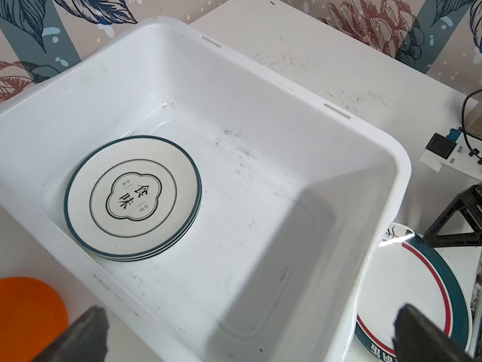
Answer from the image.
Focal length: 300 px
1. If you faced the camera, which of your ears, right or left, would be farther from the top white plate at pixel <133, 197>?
Left.
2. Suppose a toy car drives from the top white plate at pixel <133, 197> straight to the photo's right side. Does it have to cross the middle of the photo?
Yes.
